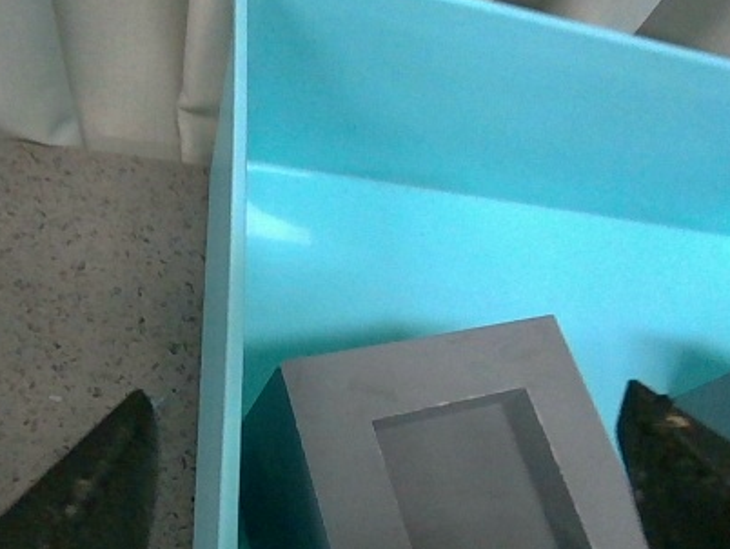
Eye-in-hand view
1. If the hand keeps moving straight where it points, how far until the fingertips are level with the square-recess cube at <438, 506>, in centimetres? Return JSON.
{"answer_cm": 5.1}
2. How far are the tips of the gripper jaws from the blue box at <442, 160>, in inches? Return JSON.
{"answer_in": 9.1}
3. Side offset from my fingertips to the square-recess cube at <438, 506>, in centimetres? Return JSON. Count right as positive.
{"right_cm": 2.3}
